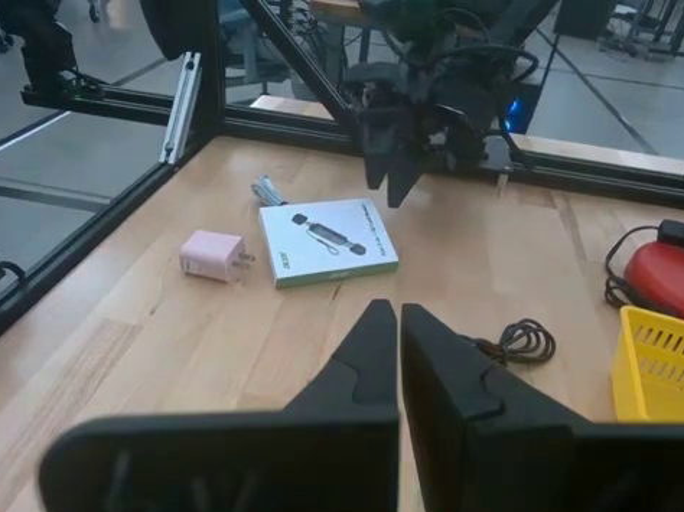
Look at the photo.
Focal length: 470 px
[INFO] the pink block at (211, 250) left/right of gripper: Left
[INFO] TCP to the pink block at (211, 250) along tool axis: 11.2 in
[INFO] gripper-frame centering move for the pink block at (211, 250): Left by 5.6 in, down by 3.1 in
